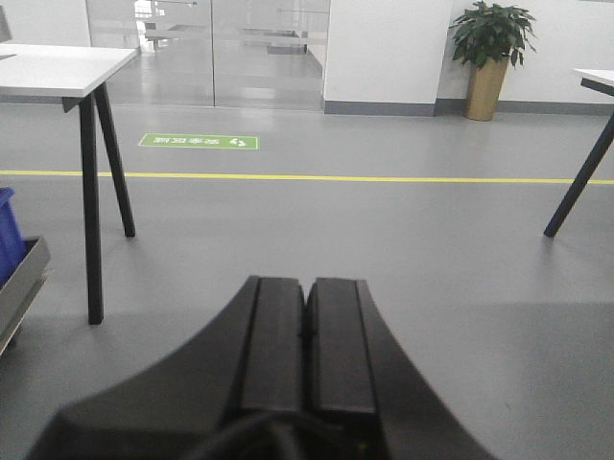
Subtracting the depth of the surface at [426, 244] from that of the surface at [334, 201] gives 35 centimeters.
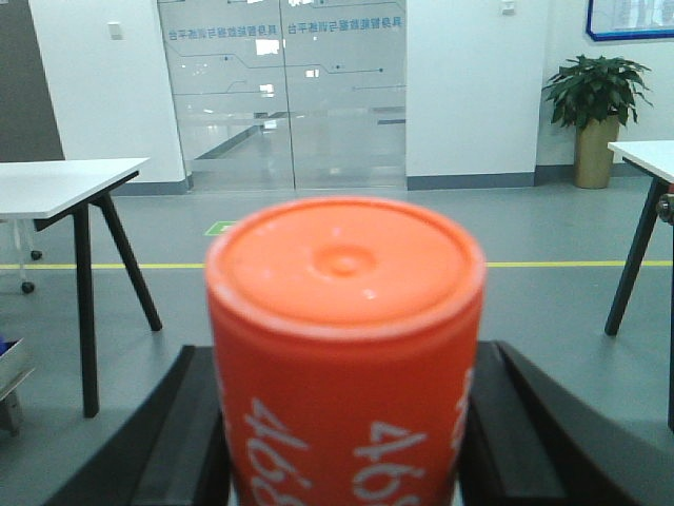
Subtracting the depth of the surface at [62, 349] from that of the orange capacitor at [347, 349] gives -207 centimeters.
